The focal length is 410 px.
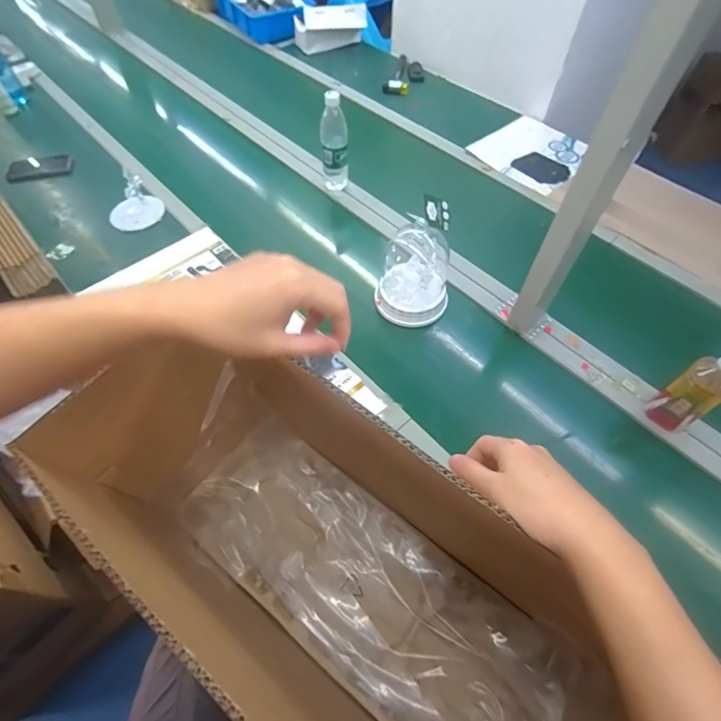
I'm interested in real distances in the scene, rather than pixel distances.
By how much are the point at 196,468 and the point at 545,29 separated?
145.2 cm

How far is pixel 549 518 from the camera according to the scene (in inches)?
10.93

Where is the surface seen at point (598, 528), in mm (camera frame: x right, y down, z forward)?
(150, 105, 258)

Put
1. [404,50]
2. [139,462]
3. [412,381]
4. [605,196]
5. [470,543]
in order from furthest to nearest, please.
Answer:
[404,50] > [412,381] > [605,196] > [470,543] > [139,462]

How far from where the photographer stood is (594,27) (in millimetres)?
1089

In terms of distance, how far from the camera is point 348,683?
495mm

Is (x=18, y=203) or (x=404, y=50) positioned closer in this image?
(x=18, y=203)

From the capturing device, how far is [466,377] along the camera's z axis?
816mm

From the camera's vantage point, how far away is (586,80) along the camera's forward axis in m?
1.166

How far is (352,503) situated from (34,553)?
78.6 centimetres

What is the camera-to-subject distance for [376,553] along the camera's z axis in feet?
1.875

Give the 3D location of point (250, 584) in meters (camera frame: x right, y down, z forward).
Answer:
(-0.148, 0.300, 0.548)

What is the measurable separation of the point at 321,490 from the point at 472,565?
0.230 m

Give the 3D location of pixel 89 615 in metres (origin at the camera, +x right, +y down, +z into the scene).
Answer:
(-0.674, 0.636, 1.023)

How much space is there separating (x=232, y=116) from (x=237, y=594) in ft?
4.384

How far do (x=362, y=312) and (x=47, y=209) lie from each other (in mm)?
873

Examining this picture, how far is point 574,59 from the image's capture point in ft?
3.771

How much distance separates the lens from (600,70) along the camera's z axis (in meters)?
1.141

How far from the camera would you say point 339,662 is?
50.4 cm

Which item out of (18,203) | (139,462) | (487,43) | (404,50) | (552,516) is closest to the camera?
(552,516)

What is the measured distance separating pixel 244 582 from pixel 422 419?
0.441m

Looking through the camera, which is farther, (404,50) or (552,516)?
(404,50)

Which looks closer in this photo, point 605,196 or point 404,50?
point 605,196
